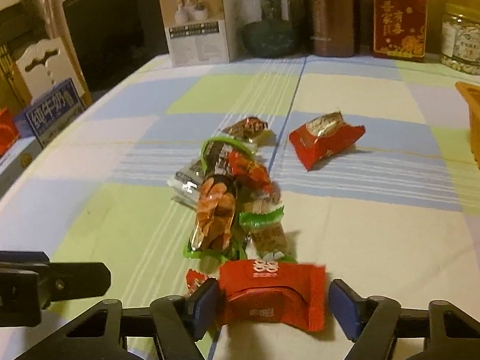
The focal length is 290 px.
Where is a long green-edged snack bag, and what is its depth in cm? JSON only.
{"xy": [215, 211], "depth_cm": 19.7}
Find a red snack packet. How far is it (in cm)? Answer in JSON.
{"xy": [273, 296], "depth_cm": 14.9}
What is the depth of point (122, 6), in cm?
57.5
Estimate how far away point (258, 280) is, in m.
0.15
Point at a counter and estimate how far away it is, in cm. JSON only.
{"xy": [371, 188], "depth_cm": 23.5}
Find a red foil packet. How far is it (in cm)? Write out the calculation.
Position in the image: (323, 139)
Endpoints: (296, 153), (348, 123)
Span in pixels = √((348 - 296)² + (153 - 123)²) = 60 px
True span ≈ 5.7 cm
Distance = focal length × true span / span in pixels = 290 × 5.7 / 60 = 27.6 cm
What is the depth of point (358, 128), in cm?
25.4
